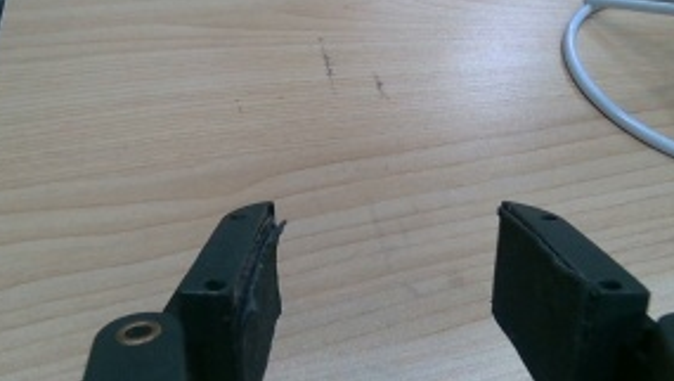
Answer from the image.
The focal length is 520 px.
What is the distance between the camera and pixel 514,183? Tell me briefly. That's 0.200 m.
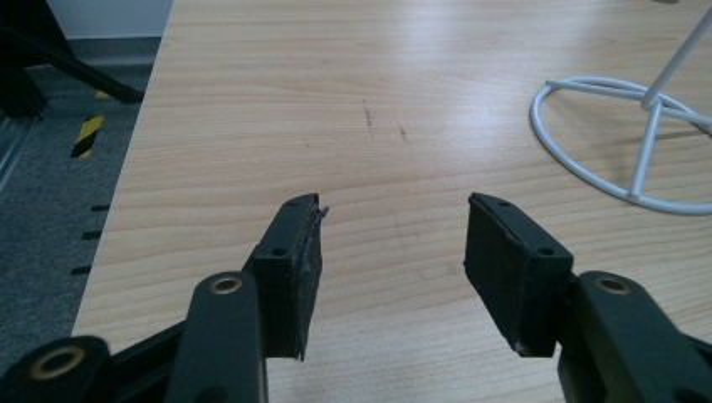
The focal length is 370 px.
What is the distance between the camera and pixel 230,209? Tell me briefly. That's 0.192 m.
